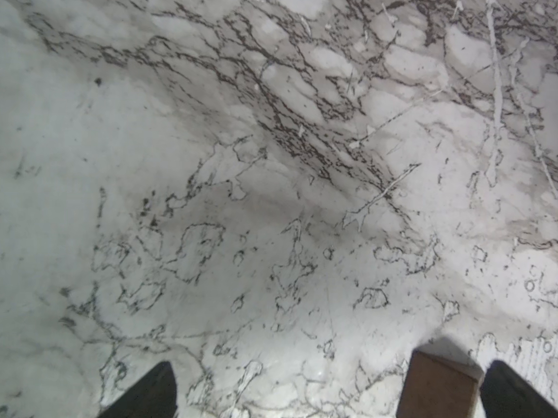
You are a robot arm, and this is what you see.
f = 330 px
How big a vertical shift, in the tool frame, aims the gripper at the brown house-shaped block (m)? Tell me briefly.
Approximately 0.047 metres down.
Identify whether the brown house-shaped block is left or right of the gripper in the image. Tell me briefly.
Going by the photo, right.
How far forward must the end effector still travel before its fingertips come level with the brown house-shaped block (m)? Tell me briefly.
0.025 metres along the approach axis.
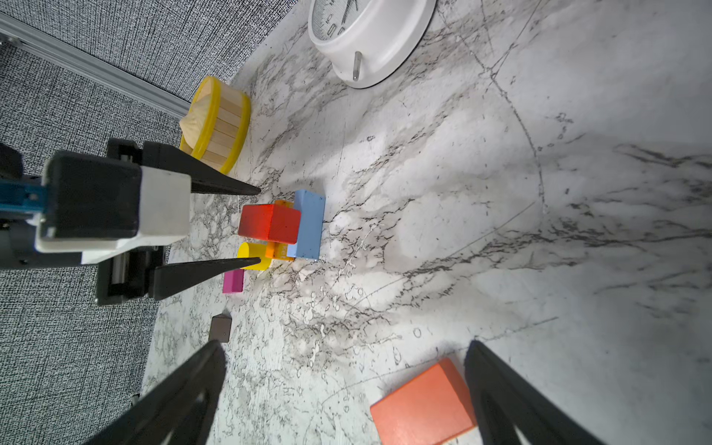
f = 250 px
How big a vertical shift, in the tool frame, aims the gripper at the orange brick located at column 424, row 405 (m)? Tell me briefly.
Approximately 0.065 metres down.
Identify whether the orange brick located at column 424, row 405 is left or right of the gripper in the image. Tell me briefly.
Going by the photo, right.
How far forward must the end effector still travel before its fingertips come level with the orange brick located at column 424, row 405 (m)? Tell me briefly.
0.018 metres along the approach axis.
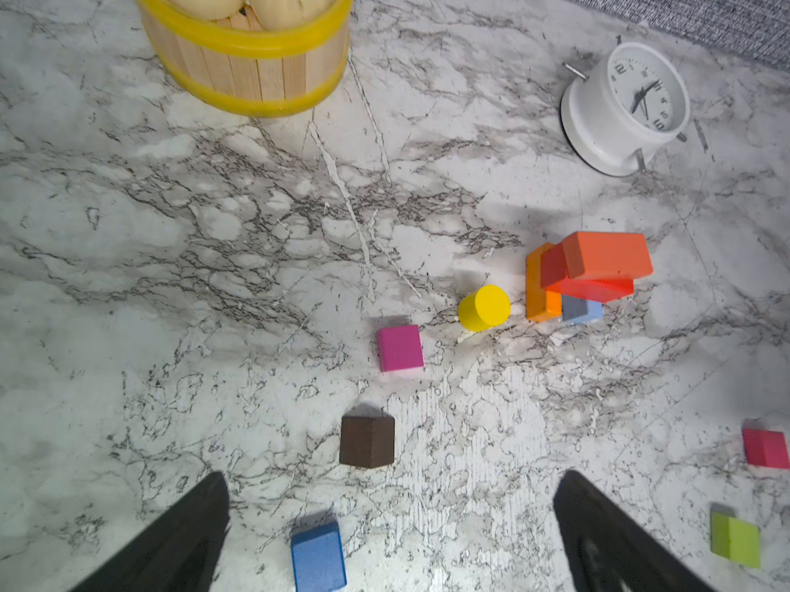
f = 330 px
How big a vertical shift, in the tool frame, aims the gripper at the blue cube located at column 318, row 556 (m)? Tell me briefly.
Approximately 0.132 metres down.
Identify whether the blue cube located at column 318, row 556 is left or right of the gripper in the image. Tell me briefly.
Going by the photo, left.
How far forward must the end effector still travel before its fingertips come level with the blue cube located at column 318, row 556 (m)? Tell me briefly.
0.055 metres along the approach axis.
